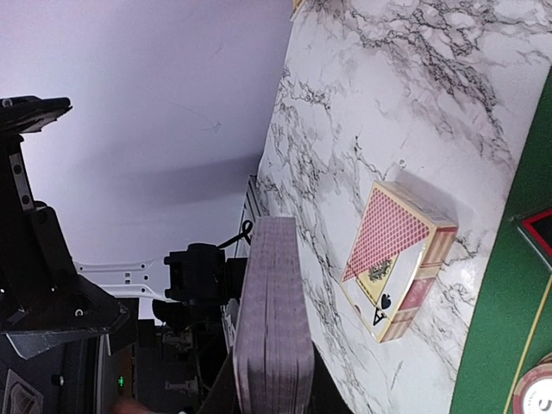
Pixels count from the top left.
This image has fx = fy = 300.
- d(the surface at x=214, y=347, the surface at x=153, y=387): 88.2 centimeters.
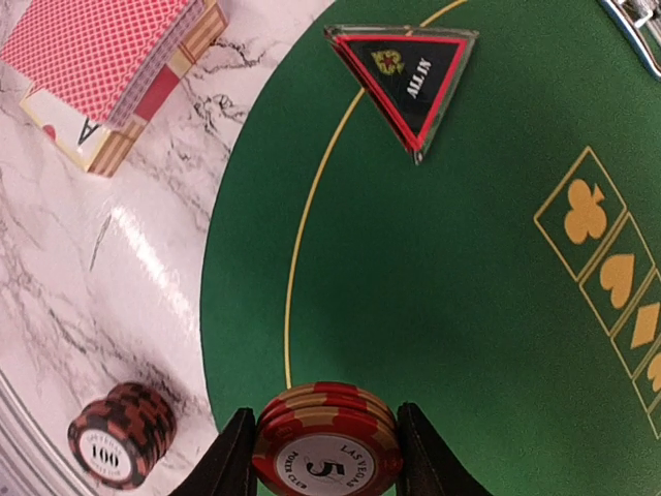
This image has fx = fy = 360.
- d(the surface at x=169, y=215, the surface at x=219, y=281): 3.6 centimeters.
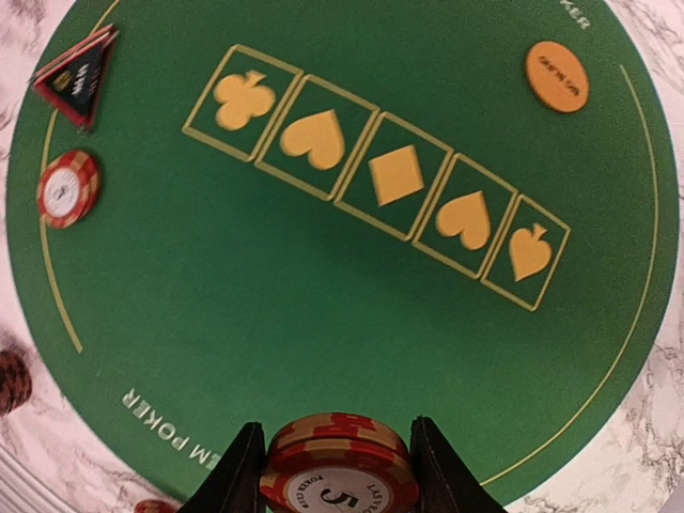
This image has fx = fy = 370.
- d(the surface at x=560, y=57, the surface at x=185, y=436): 33.4 centimeters.
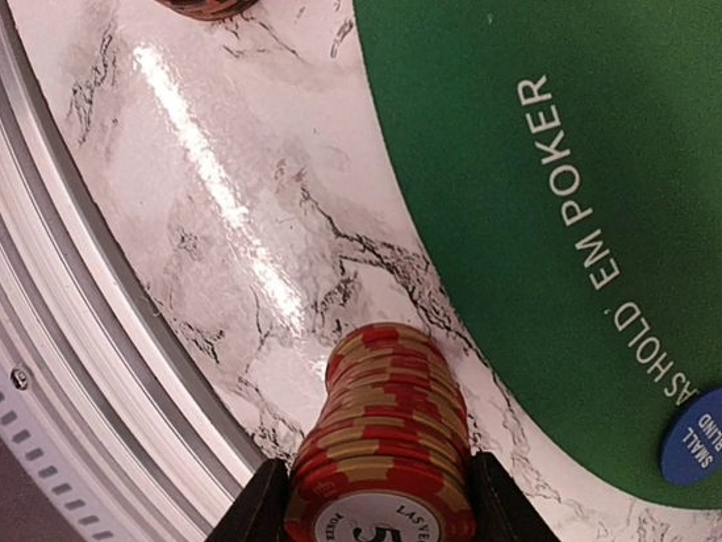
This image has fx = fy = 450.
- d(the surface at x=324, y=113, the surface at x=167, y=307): 8.2 centimeters.
